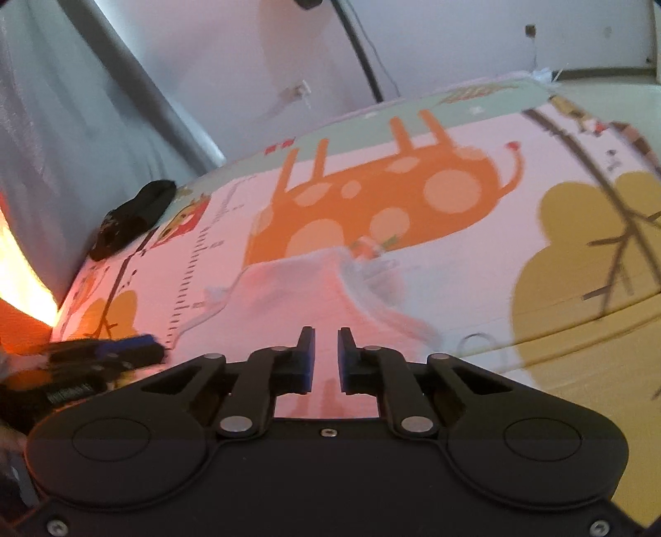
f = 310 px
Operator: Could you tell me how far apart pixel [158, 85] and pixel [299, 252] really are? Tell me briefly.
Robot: Going straight from pixel [158, 85] to pixel [299, 252] covers 145.4 cm.
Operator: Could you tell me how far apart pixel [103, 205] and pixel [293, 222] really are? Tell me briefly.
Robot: Going straight from pixel [103, 205] to pixel [293, 222] covers 101.8 cm.
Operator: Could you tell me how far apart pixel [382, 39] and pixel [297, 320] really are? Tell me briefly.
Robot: Going straight from pixel [382, 39] to pixel [297, 320] covers 143.1 cm.
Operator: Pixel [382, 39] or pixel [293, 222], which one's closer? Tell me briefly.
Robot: Of pixel [293, 222] and pixel [382, 39], the camera is closer to pixel [293, 222].
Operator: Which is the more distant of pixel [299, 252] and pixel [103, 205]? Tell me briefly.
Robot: Between pixel [299, 252] and pixel [103, 205], the one lying at greater depth is pixel [103, 205].
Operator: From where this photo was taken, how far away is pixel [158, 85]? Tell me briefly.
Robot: From the viewpoint of this photo, pixel [158, 85] is 119.9 cm away.
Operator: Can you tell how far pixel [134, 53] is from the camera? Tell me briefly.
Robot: Pixel [134, 53] sits 103.4 cm from the camera.
